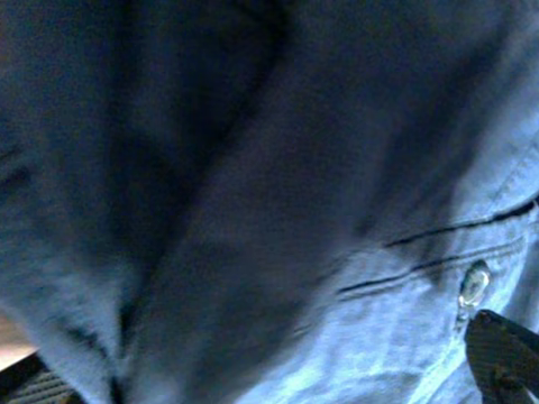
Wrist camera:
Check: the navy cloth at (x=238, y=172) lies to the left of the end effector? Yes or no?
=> yes
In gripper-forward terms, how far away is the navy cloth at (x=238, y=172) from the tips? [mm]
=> Approx. 9 mm.
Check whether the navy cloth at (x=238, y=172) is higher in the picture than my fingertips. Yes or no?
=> Yes.
